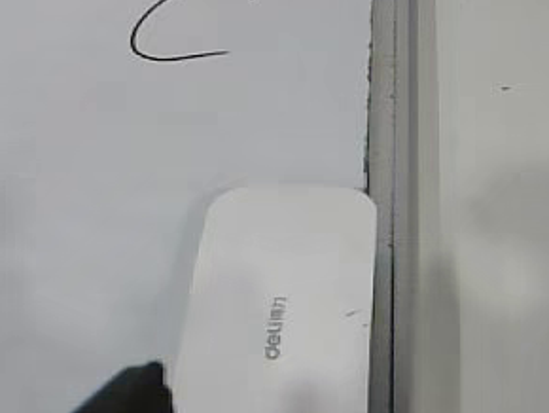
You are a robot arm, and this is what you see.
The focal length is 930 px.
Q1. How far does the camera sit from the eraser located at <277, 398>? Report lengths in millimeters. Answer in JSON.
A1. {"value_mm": 287}

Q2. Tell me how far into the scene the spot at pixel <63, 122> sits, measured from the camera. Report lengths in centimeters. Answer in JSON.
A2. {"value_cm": 41.1}

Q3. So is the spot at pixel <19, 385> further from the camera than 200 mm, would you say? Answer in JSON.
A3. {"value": true}

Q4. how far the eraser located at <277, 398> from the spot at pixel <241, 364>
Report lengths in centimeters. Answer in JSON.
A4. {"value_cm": 1.6}

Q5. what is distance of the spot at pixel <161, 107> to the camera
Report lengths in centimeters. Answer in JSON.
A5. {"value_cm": 41.1}

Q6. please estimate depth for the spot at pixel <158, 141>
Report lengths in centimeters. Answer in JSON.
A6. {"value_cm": 39.9}

